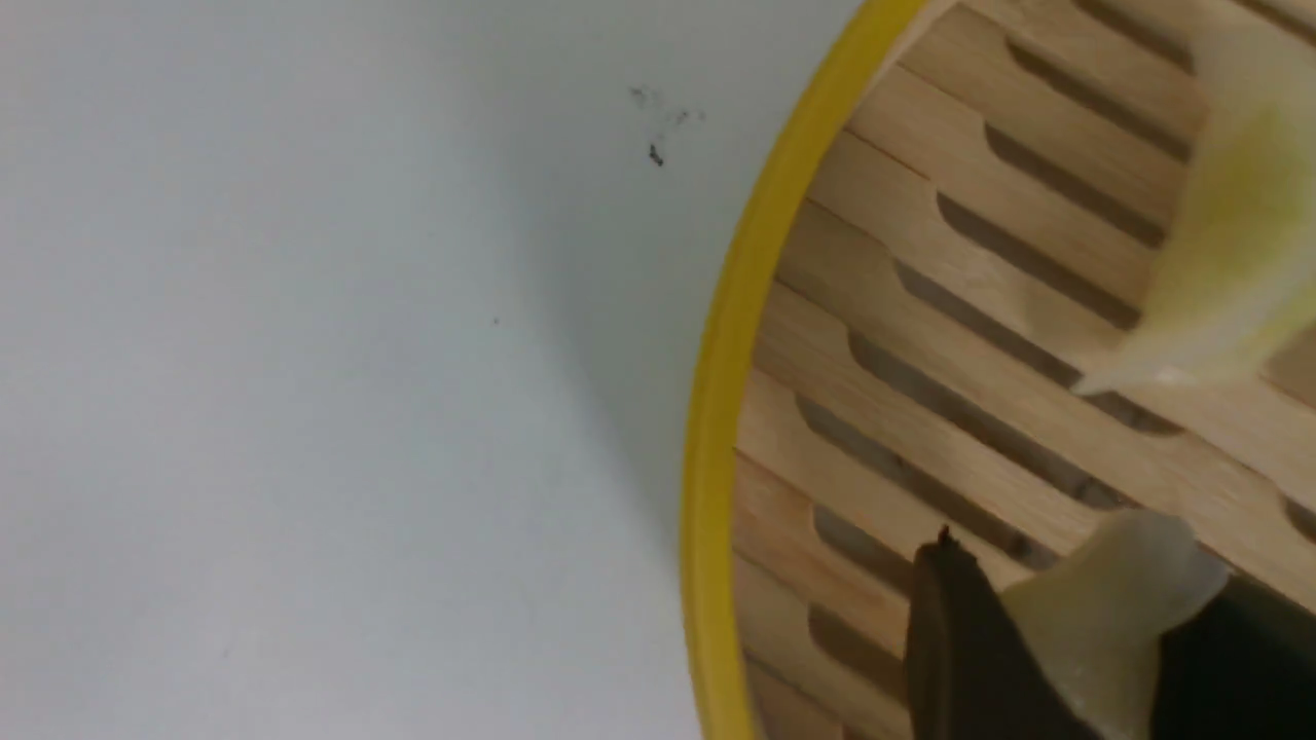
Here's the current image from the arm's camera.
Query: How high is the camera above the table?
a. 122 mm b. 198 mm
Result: b. 198 mm
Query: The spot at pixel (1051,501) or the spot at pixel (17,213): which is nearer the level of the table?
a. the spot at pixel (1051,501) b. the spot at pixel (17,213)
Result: b. the spot at pixel (17,213)
